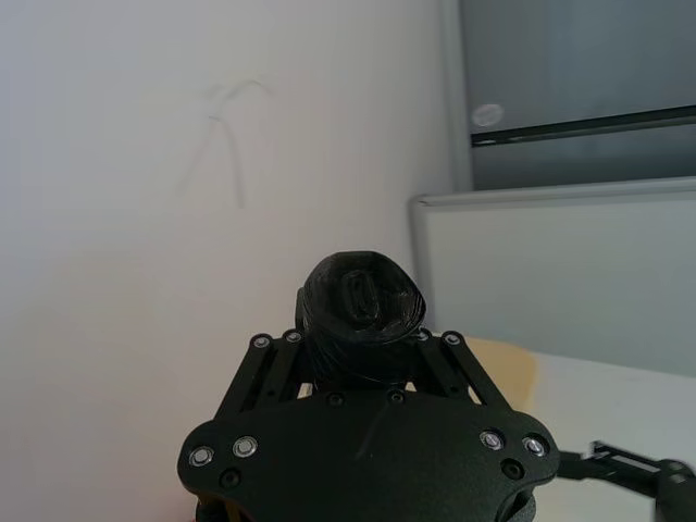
Between the spot at (26, 475) and the spot at (646, 420), the nearer to the camera turns out to be the spot at (26, 475).
Between the spot at (545, 76) and the spot at (20, 375), the nearer to the camera turns out to be the spot at (20, 375).
Between the spot at (46, 486) and the spot at (584, 356), the nearer to the camera turns out to be the spot at (46, 486).
From the lens, the spot at (274, 37) is about 511 mm away.
